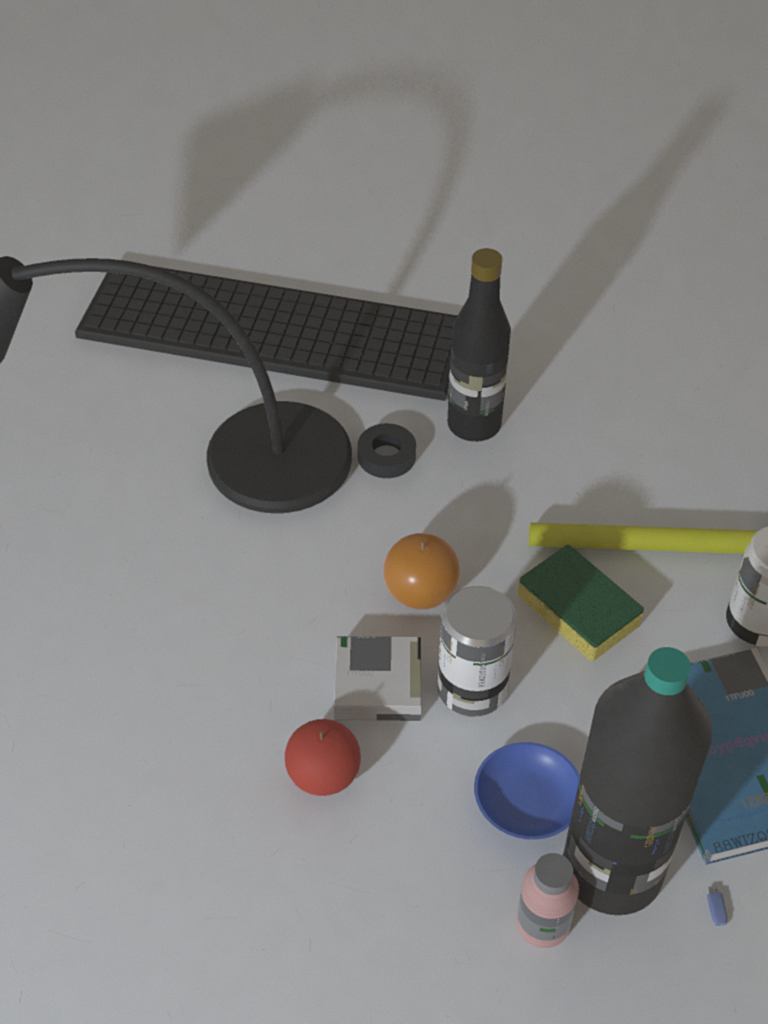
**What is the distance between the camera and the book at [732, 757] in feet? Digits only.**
4.3

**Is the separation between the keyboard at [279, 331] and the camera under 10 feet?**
Yep.

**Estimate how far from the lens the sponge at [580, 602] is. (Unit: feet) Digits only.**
4.6

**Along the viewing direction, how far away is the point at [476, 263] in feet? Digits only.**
4.6

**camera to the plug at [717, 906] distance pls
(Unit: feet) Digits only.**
4.0

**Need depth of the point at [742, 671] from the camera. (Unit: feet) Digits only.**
4.5

